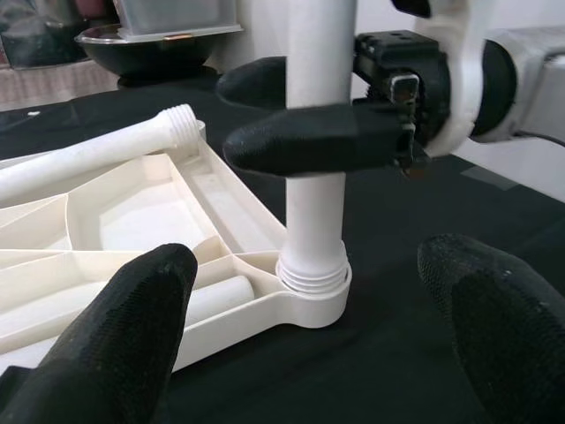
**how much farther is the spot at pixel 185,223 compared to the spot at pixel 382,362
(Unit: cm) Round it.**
12cm

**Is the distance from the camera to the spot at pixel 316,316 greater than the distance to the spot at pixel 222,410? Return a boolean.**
True

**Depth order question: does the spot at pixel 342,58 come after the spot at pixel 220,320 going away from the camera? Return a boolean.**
False

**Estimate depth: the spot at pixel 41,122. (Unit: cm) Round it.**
62cm

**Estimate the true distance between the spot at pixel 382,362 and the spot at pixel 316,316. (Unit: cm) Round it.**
5cm

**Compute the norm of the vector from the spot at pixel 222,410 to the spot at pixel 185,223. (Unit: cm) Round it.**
19cm

